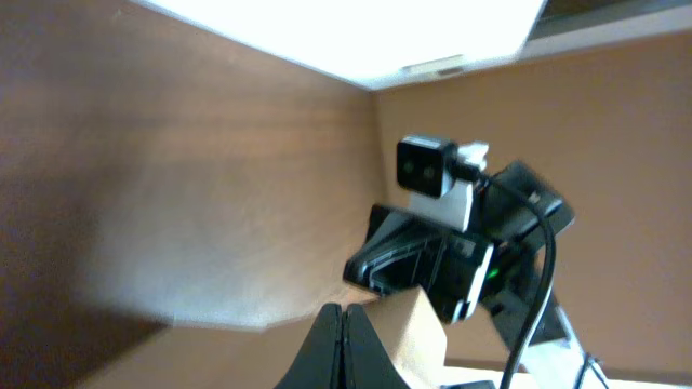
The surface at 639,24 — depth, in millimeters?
768 millimeters
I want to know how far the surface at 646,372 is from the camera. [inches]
33.5 inches
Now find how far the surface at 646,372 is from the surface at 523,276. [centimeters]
85.2 centimeters
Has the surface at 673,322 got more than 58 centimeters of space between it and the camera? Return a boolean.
true
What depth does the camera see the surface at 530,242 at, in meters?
0.315 meters
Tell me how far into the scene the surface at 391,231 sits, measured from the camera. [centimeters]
25.6 centimeters
